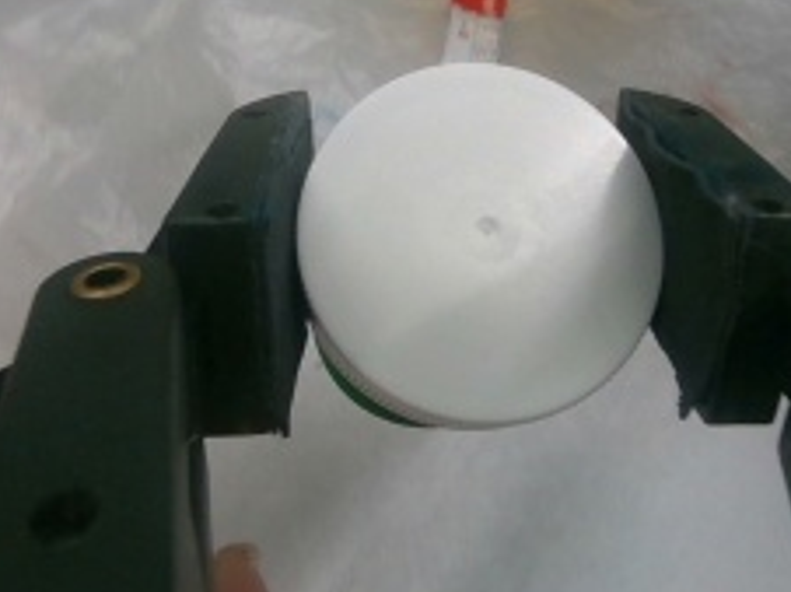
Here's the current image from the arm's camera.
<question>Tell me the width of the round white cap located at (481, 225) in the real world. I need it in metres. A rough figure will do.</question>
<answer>0.05 m.</answer>
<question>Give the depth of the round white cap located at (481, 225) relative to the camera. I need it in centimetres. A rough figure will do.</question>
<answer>9 cm.</answer>
